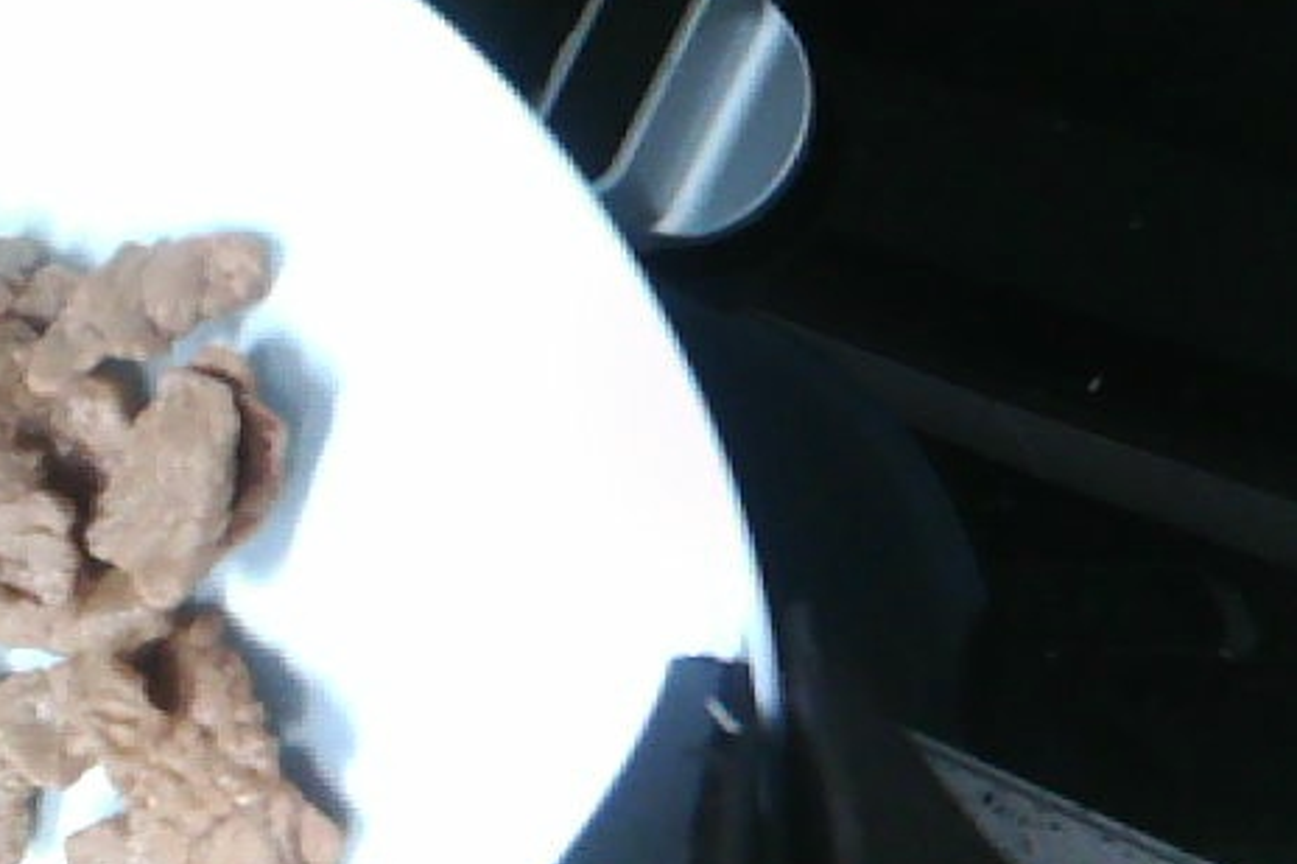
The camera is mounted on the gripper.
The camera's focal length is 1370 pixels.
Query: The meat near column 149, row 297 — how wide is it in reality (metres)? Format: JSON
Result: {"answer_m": 0.012}
